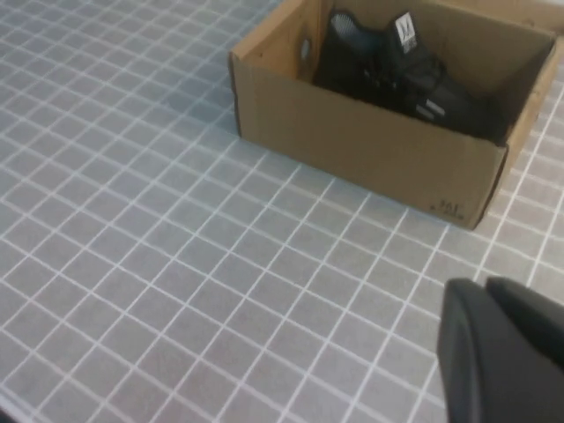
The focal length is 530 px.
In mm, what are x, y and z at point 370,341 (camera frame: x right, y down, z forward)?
(94, 121, 519)

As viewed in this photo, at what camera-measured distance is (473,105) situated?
66.0 centimetres

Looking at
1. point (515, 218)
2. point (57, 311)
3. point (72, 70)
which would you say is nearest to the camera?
point (57, 311)

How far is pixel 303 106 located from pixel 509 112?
290 millimetres

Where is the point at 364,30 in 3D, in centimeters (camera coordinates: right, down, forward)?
(11.9, -24.8, 70.6)

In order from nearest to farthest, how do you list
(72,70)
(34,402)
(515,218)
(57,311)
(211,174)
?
(34,402) < (57,311) < (515,218) < (211,174) < (72,70)

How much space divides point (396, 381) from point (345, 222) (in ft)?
0.64

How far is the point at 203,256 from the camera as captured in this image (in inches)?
23.37

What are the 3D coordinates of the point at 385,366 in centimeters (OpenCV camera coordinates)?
(10.5, 14.1, 50.2)

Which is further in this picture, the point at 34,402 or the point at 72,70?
the point at 72,70

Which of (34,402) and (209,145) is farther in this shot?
(209,145)

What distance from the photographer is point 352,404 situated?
18.93 inches

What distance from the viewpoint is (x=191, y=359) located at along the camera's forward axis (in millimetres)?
514

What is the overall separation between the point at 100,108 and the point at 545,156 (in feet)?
1.98

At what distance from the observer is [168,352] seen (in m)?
0.52

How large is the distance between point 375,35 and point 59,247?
475 mm

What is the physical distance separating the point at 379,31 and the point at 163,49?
34.9cm

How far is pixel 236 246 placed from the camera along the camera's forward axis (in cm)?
60.1

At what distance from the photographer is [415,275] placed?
1.861 ft

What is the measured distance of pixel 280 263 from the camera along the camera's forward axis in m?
0.58

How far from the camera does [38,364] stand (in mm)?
518

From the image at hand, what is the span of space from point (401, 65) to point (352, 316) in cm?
32.4

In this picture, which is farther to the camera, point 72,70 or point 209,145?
point 72,70
